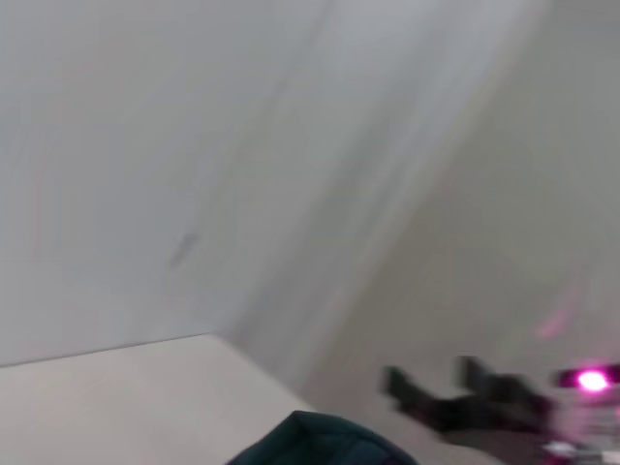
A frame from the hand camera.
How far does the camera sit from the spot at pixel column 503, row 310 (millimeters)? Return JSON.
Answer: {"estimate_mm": 1540}
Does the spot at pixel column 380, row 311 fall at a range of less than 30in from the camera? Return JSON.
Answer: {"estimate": false}
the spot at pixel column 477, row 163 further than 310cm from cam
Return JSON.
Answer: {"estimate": false}
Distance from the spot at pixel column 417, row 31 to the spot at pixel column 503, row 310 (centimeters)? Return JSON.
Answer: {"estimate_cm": 99.3}
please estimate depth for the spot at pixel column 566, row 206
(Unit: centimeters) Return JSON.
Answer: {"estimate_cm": 151.3}
